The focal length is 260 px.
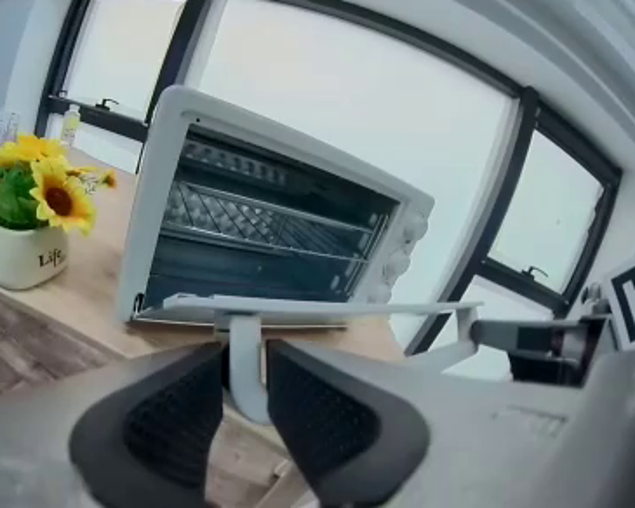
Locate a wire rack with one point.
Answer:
(261,213)

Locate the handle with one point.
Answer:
(242,359)

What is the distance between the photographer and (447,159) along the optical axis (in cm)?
119.5

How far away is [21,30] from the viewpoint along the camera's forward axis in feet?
1.523

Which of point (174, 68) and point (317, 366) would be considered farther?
point (174, 68)

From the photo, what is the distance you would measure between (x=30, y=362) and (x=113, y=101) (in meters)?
1.349

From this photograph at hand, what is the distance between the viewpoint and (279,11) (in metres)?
0.912

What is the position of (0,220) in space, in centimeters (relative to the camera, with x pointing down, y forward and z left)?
(-2.0, 14.8, 33.2)

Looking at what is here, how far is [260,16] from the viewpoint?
0.911m

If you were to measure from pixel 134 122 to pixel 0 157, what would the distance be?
114.5 cm

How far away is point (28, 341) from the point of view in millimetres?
609

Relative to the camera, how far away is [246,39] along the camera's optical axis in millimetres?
944

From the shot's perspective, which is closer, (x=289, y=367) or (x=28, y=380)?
(x=289, y=367)

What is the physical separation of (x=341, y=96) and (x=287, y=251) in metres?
1.019

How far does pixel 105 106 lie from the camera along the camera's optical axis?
964 mm

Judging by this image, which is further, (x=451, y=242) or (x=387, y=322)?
(x=451, y=242)

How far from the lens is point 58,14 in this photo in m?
0.599

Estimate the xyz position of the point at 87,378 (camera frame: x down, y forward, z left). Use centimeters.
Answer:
(4.3, 5.9, 6.7)

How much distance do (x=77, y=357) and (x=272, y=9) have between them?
5.771 ft
